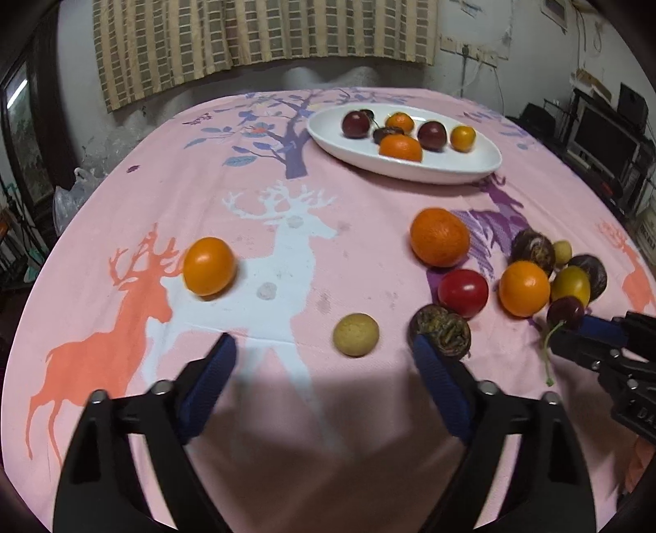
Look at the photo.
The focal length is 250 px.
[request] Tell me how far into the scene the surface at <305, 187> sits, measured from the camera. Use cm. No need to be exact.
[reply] about 23cm
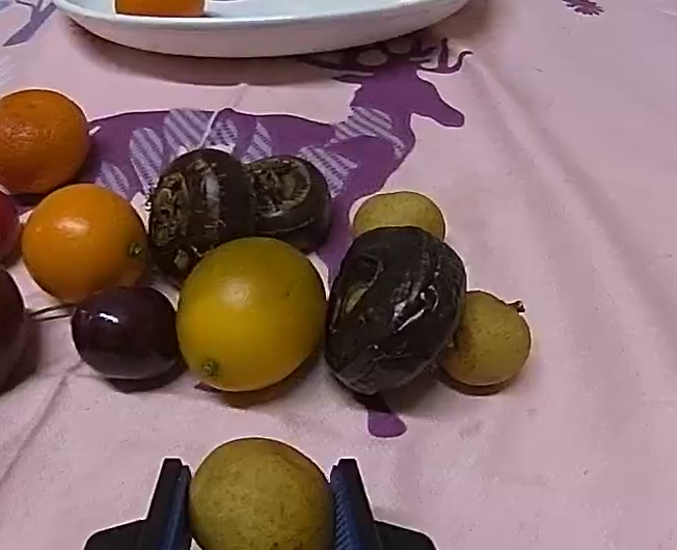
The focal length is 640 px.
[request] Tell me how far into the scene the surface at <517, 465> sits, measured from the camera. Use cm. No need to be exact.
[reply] about 15cm
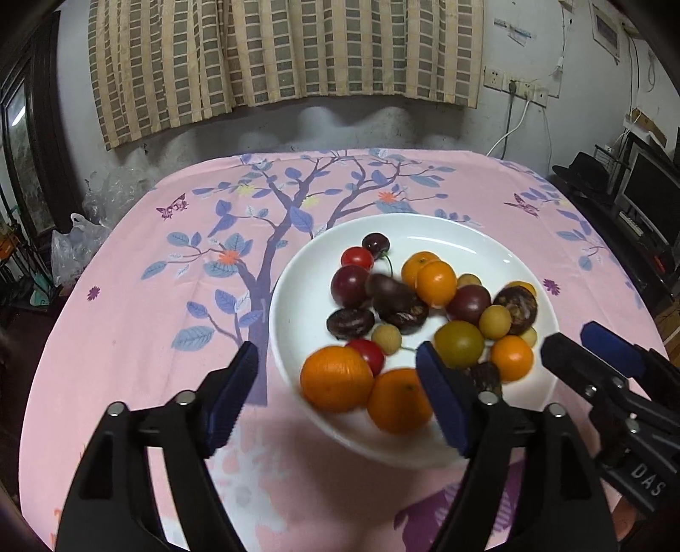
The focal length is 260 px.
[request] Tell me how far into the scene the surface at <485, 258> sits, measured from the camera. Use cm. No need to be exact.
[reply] about 25cm
